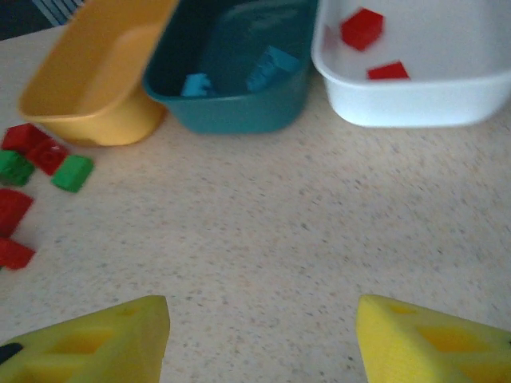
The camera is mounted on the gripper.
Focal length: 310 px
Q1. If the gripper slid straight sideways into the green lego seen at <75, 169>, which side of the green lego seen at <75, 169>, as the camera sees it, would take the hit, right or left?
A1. Right

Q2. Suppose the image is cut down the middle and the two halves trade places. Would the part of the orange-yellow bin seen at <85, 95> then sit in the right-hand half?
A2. Yes

